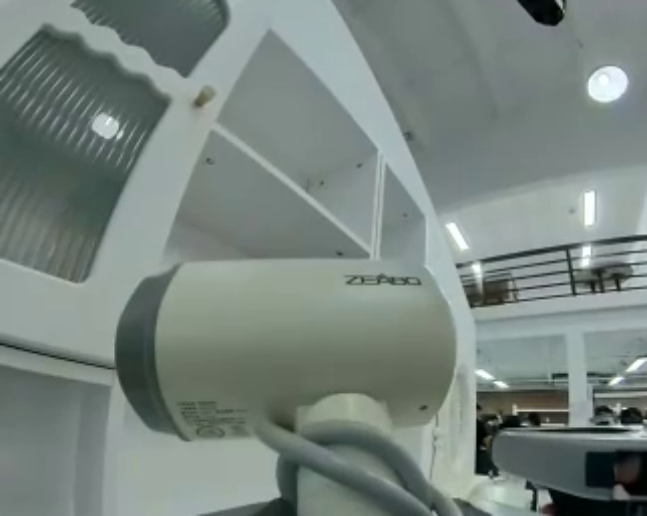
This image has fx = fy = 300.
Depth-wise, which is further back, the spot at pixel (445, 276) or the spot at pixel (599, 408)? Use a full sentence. Checking the spot at pixel (445, 276) against the spot at pixel (599, 408), the farther from the camera turns out to be the spot at pixel (599, 408).
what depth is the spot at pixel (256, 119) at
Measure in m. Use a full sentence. The picture puts the spot at pixel (256, 119) at a depth of 0.76 meters.
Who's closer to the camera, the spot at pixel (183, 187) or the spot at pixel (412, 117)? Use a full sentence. Comparing the spot at pixel (183, 187) with the spot at pixel (412, 117), the nearer to the camera is the spot at pixel (183, 187).
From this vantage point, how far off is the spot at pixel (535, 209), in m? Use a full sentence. Looking through the camera, the spot at pixel (535, 209) is about 4.63 meters away.
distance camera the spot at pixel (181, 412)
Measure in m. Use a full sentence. The camera sees the spot at pixel (181, 412) at a depth of 0.09 meters.
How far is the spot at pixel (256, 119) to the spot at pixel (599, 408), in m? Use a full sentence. From the spot at pixel (256, 119) to the spot at pixel (599, 408) it is 4.15 meters.
